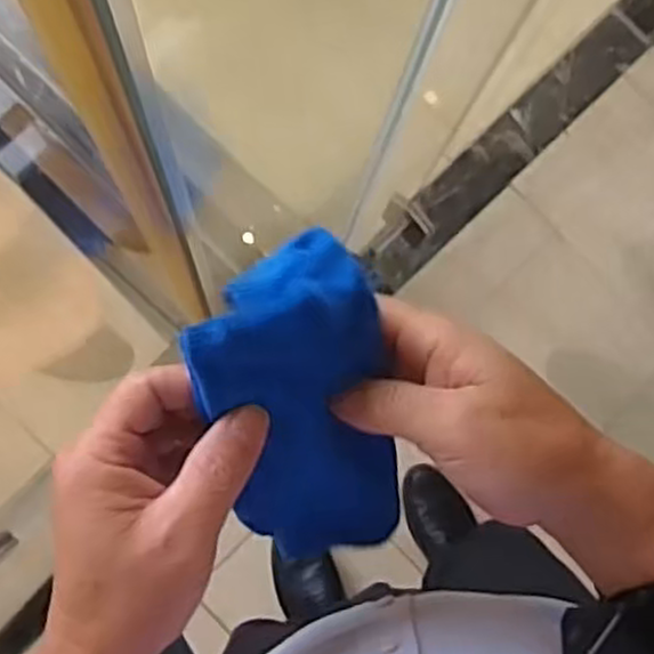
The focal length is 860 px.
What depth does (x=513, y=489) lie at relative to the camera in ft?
1.193

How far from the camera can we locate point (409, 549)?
134.2 centimetres

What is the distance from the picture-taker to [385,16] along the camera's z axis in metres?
1.530

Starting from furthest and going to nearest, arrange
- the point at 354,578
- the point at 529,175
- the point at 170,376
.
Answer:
the point at 529,175 > the point at 354,578 > the point at 170,376

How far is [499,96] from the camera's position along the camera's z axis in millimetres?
1485

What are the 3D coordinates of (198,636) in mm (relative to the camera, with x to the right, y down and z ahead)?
(-207, 497, 1355)

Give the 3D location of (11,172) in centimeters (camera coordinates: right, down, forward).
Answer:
(-55.4, -27.1, 149.8)

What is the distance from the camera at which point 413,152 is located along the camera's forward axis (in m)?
1.536

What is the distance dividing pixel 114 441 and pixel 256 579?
3.557 feet

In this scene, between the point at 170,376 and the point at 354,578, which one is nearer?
the point at 170,376

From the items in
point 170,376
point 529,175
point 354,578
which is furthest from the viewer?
point 529,175

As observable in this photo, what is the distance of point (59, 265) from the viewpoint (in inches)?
56.33

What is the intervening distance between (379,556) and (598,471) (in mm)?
1026

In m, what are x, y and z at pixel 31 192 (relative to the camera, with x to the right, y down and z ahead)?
(-0.508, -0.231, 1.464)

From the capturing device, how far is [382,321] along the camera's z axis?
1.299 ft

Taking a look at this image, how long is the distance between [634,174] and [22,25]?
1.063 metres

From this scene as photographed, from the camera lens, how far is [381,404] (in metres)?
0.377

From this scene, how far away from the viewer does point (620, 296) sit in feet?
4.742

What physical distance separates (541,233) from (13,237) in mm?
883

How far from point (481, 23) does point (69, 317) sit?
0.865m

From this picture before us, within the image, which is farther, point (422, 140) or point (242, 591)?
point (422, 140)

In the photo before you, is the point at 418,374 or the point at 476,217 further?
the point at 476,217

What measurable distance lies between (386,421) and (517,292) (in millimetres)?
1115
